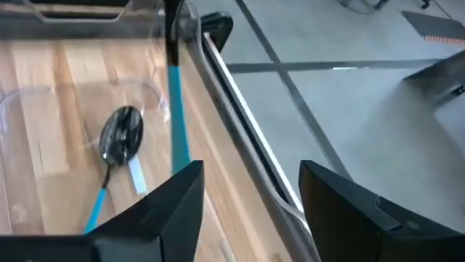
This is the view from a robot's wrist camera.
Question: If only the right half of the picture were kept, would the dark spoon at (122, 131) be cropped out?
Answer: Yes.

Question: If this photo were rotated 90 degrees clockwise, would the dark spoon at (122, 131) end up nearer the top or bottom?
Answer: Top.

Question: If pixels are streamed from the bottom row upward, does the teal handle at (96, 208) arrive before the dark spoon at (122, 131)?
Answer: Yes.

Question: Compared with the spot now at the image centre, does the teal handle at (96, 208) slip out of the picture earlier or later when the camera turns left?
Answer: Later.

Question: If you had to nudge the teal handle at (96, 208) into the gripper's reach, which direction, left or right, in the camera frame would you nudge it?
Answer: Right.

